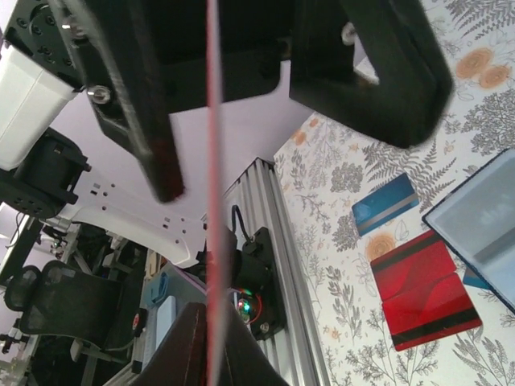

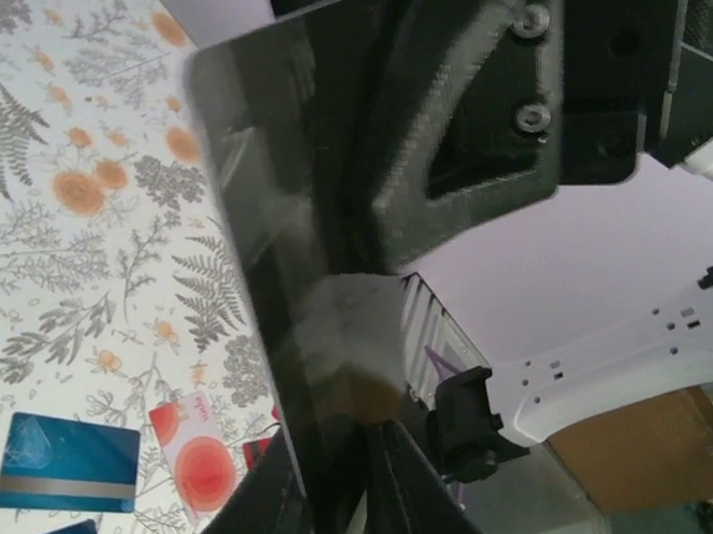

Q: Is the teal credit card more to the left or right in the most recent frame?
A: Left.
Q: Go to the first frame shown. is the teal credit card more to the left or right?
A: Right.
